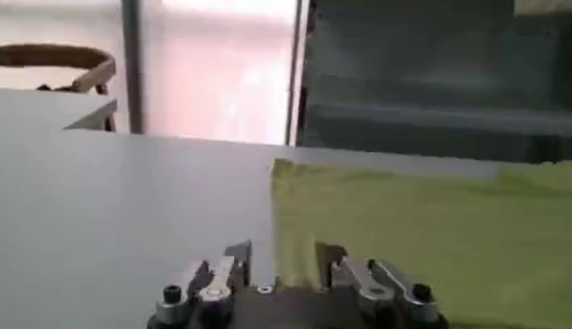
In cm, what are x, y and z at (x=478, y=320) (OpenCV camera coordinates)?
(12.1, 9.8, 24.4)

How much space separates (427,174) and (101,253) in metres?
0.37

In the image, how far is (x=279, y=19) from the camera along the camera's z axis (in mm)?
1486

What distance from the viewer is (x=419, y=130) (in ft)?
4.60

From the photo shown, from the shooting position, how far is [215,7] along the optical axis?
4.867 ft

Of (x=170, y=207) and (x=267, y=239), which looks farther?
(x=170, y=207)

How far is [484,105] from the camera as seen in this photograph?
116.3cm

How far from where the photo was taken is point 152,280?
249 mm

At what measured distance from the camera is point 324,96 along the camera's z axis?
1.11m

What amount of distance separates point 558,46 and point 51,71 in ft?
6.37

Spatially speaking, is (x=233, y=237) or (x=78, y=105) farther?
(x=78, y=105)

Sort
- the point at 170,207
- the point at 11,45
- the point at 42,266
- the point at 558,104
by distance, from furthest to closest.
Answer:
the point at 11,45 → the point at 558,104 → the point at 170,207 → the point at 42,266

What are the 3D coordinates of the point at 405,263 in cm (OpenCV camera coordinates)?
(9.1, 7.5, 29.4)

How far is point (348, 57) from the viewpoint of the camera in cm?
133.8

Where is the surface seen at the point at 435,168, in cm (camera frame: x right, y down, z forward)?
(18.6, 0.5, 48.3)

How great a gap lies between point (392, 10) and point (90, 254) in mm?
1271

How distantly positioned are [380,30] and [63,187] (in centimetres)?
119.7

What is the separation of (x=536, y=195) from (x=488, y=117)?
2.270ft

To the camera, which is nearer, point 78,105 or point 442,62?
point 78,105

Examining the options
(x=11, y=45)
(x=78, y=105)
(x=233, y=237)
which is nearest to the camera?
(x=233, y=237)

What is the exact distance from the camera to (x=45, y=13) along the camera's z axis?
1.51 metres

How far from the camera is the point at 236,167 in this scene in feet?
1.42

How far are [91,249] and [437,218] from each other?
0.30 meters
